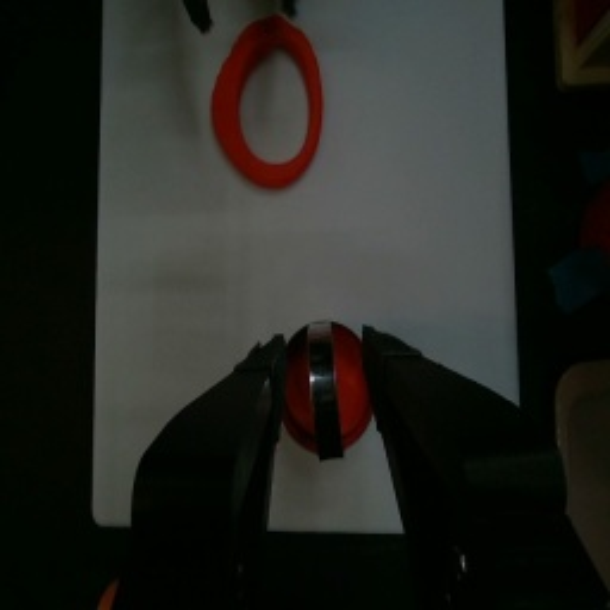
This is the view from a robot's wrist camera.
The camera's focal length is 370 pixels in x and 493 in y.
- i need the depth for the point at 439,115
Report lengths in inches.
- 9.3 inches.
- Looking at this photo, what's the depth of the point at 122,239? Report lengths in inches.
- 9.6 inches.
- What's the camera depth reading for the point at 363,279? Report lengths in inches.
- 9.2 inches.
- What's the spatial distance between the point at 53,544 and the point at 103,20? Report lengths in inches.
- 10.4 inches.
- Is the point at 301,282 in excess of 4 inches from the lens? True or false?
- True.
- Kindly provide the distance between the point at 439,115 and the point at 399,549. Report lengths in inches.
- 8.0 inches.
